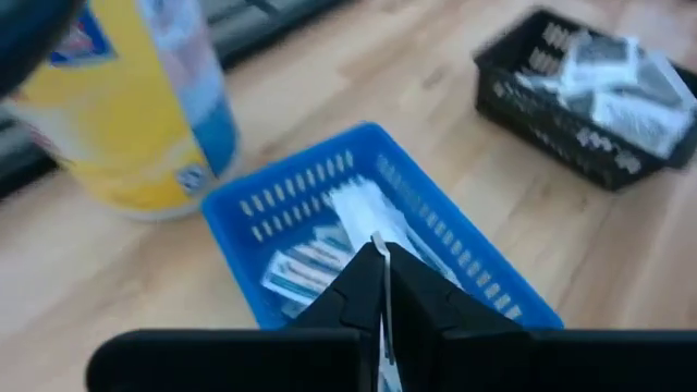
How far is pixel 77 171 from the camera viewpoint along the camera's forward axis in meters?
0.198

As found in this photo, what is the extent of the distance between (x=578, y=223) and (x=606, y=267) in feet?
0.114

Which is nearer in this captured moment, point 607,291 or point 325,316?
point 325,316

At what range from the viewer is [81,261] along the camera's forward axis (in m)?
0.230

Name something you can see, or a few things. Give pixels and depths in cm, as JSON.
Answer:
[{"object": "tray", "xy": [478, 285], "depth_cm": 19.5}]

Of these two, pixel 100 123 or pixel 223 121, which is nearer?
pixel 100 123

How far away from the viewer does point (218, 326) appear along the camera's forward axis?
8.29 inches

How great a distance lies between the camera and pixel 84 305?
0.214 metres

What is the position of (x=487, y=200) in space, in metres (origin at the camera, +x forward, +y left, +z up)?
(0.266, -0.103, -0.001)

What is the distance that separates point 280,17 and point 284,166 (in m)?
0.239

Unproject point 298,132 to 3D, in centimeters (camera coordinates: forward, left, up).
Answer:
(30.0, 4.4, 5.7)

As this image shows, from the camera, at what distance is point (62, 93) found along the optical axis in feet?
0.496

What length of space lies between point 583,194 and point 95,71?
0.320 m

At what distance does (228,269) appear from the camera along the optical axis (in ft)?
0.756

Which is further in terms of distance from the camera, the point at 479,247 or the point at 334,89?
the point at 334,89

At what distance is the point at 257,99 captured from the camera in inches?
12.65

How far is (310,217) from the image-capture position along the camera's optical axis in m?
0.238

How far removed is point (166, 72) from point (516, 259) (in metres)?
0.238
